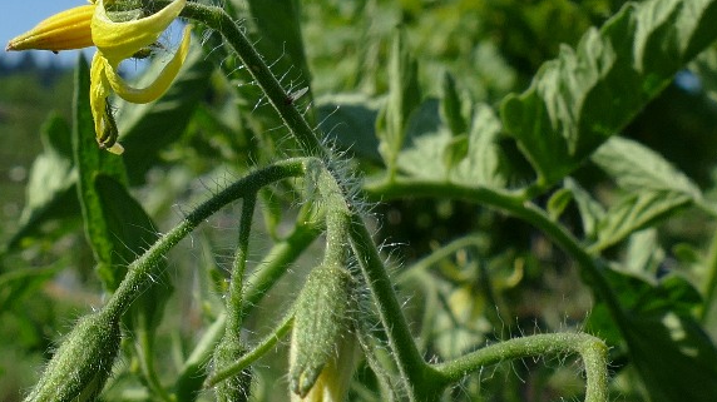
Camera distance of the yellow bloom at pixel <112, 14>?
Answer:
Approximately 16cm.
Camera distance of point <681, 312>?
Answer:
Approximately 22cm.
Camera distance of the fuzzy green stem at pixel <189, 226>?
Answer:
Approximately 15cm.
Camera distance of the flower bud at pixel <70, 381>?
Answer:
Approximately 16cm.
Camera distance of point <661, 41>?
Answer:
Approximately 20cm.
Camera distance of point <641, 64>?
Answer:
Approximately 20cm.
